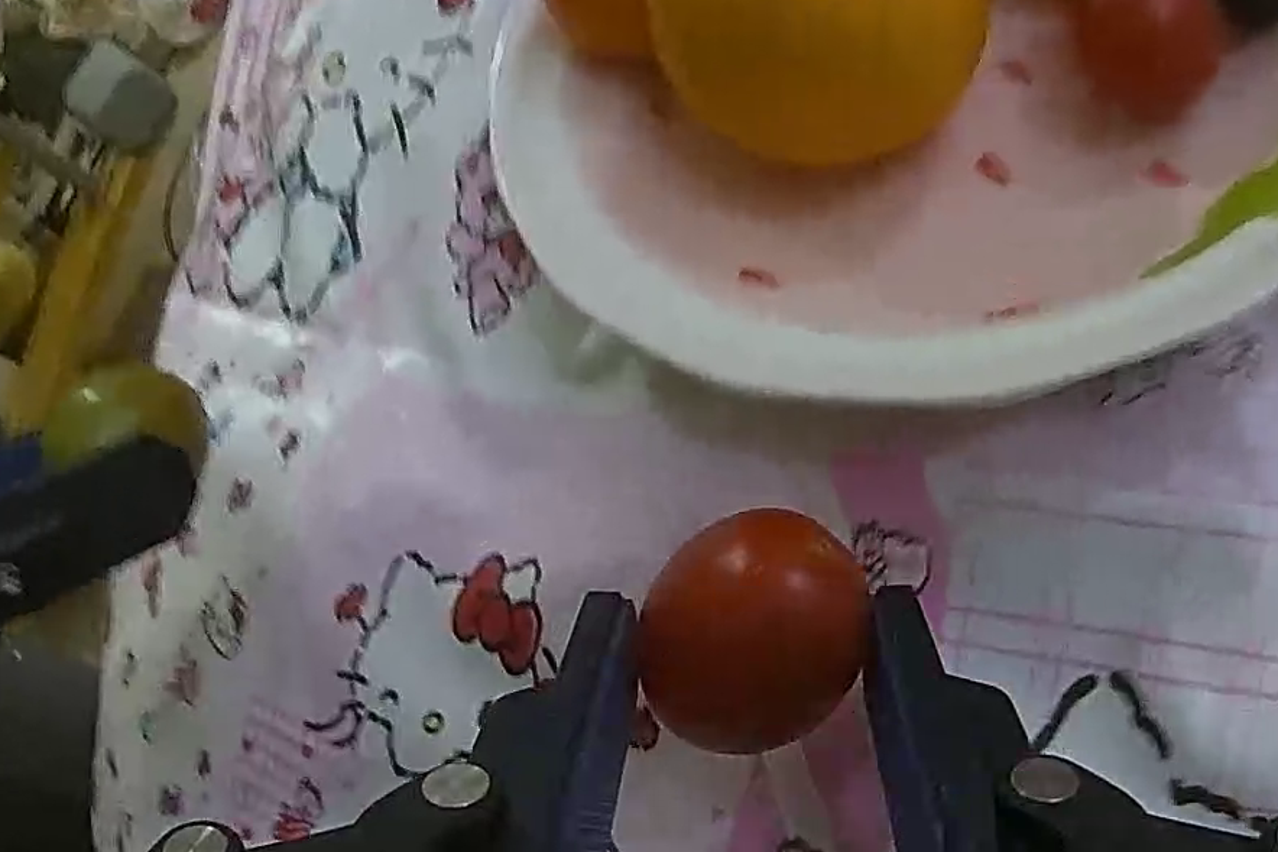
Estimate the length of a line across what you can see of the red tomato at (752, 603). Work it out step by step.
Real span ≈ 3.5 cm
Edge pixels: (752, 509), (752, 754)
Apparent span = 754 - 509 = 245 px
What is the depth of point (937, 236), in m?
0.16
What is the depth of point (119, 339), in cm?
124.8
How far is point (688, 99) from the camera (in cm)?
15.4
